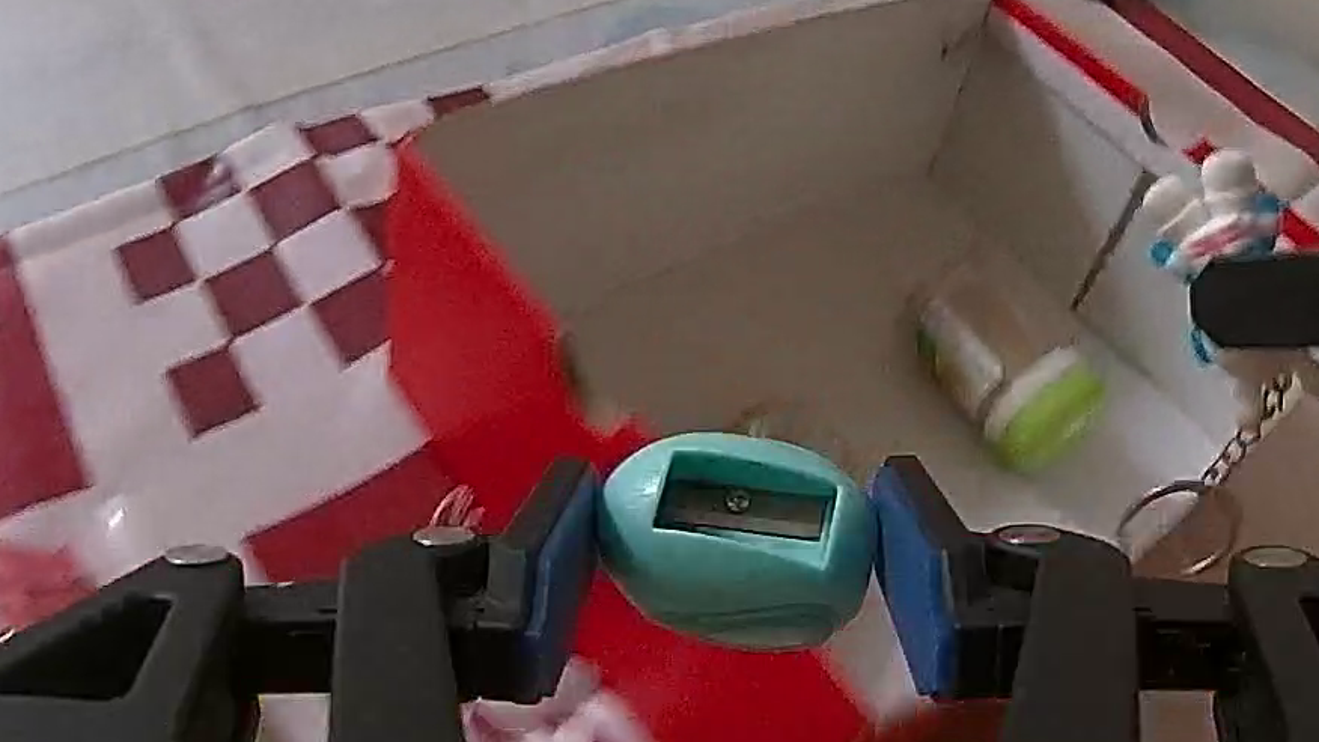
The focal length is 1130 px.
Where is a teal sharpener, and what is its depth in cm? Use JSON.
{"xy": [734, 536], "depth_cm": 13.6}
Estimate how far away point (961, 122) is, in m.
0.502
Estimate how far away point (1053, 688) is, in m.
0.075
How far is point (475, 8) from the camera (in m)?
0.560
